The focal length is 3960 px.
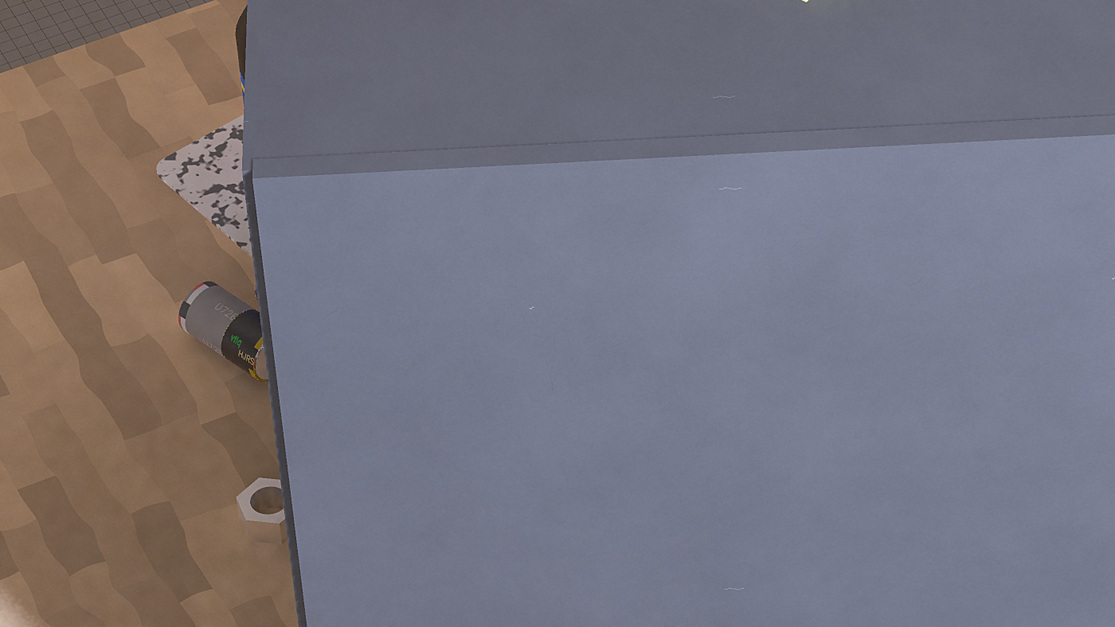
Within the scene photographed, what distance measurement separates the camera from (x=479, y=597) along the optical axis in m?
1.40

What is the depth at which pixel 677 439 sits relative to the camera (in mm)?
1347

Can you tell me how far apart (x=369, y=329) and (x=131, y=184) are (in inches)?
23.93

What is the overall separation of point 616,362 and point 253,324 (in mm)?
489

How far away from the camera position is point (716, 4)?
1.31 metres

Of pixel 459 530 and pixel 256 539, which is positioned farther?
pixel 256 539

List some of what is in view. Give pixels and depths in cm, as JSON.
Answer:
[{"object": "battery", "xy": [225, 326], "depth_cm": 178.7}]

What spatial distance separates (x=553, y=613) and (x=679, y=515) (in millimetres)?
66

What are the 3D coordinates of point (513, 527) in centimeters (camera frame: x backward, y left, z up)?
(-137.4, 1.5, -7.5)

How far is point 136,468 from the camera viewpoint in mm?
1757

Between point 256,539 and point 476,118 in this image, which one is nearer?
point 476,118

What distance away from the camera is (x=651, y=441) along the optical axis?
4.418 ft

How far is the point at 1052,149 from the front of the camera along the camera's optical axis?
1260 millimetres

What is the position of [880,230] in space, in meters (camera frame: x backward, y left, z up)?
(-1.282, -0.105, 0.027)

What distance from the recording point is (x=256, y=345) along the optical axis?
1777 mm

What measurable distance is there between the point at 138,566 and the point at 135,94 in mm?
315

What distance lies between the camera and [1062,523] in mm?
1383

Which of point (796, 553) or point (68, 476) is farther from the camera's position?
point (68, 476)
